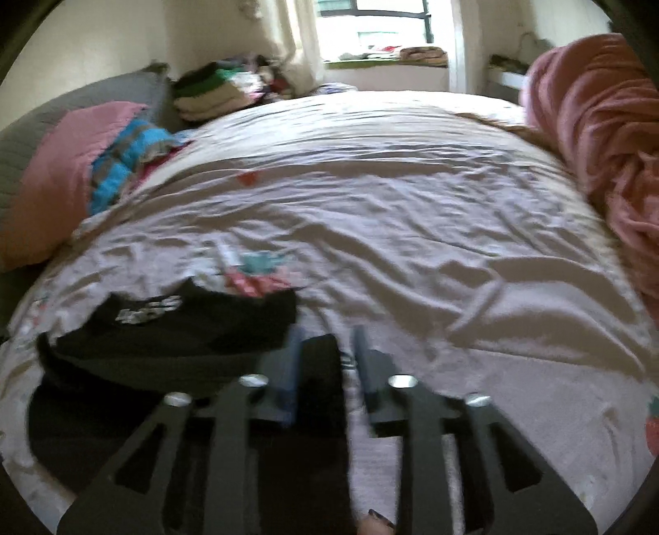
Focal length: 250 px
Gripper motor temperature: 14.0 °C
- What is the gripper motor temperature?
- The gripper motor temperature is 14.0 °C.
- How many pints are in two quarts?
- Four pints
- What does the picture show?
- A gripper is held over a bed with a pale printed sheet, a black garment lying on it, cushions and folded clothes at its edge, and a window behind.
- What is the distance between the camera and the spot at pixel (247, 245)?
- 11.6 in.
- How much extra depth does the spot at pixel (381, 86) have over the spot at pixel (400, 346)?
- 71.0 in.
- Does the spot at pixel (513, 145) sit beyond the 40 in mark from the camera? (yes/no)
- No.
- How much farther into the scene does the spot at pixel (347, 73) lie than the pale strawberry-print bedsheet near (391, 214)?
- 63.8 in.
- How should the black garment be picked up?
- Pinch a fold gently and lift slowly.
